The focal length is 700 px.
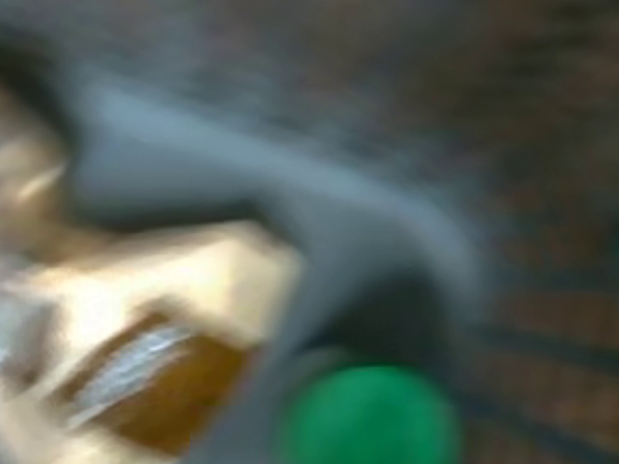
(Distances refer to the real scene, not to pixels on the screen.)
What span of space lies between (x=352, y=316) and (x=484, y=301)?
0.068m

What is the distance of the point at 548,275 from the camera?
0.301 metres

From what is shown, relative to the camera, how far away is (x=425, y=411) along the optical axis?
0.279 m

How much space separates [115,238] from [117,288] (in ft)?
0.132

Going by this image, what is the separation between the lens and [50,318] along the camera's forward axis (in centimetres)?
30.7

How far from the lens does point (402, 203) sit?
0.358 m

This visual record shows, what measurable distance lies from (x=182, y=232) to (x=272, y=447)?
11.5 cm

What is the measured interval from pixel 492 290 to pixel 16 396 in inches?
8.73

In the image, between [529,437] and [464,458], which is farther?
[464,458]

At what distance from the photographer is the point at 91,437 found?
0.314 meters

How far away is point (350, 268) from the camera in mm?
358

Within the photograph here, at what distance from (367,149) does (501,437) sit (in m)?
0.144

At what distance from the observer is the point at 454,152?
0.993 feet

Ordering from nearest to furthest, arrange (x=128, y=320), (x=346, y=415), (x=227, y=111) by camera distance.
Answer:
(x=346, y=415), (x=128, y=320), (x=227, y=111)

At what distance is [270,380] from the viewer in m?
0.351

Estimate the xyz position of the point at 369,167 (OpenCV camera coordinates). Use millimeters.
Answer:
(31, -32, 345)

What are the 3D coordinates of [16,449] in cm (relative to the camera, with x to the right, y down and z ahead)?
(-12.7, 9.6, 32.1)

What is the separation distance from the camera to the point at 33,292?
0.307 metres

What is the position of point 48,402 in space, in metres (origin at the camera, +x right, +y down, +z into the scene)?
(-0.109, 0.072, 0.310)

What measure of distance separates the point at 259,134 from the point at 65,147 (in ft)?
0.293

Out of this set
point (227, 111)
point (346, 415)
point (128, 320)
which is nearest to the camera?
point (346, 415)

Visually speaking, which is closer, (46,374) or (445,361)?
(46,374)

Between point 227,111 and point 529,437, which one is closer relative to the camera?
point 529,437
